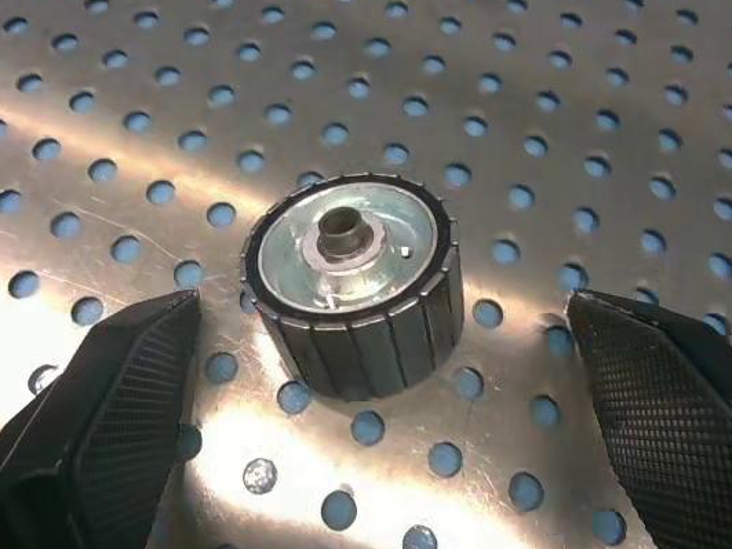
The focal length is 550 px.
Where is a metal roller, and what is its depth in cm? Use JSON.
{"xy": [350, 264], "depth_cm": 9.2}
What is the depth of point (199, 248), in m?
0.121
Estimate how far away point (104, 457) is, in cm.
6.5
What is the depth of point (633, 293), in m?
0.114
